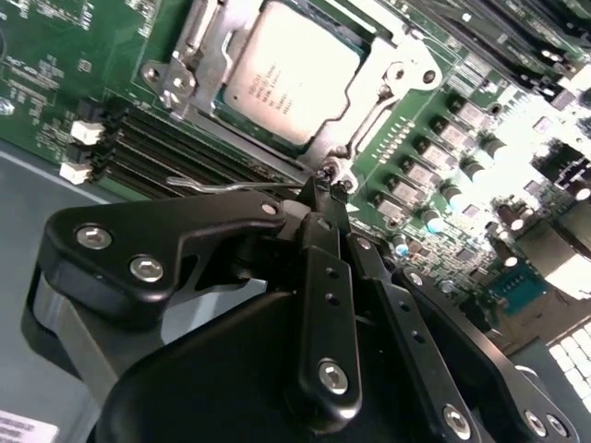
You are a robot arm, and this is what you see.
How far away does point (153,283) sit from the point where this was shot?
Around 6.9 centimetres
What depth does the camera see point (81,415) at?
Around 10.5 centimetres
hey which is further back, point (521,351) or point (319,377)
Point (521,351)
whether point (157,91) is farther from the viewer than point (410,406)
Yep
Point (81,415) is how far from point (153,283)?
Around 6.7 centimetres
